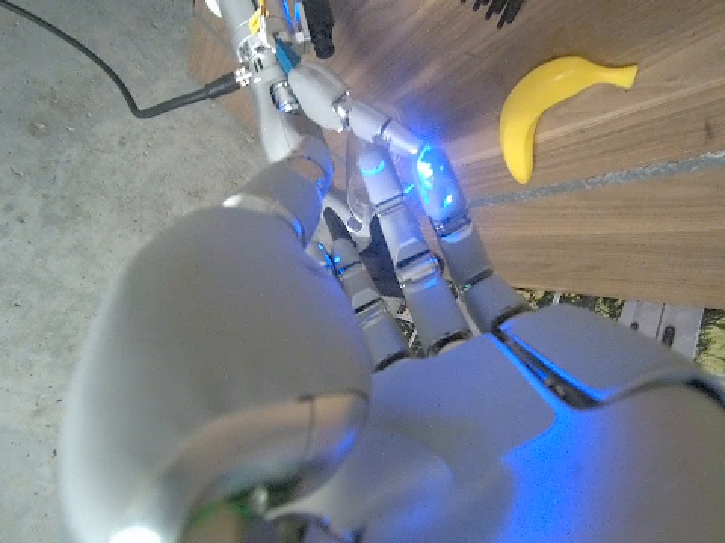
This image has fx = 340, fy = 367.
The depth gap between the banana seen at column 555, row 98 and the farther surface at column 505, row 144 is 6.9 cm.
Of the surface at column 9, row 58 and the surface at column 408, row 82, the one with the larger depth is the surface at column 9, row 58.
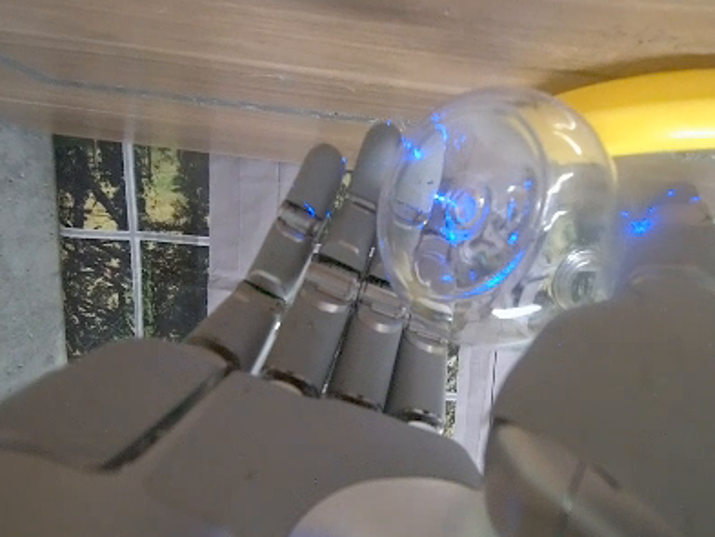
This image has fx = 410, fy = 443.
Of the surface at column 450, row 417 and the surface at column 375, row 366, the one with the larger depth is the surface at column 450, row 417.
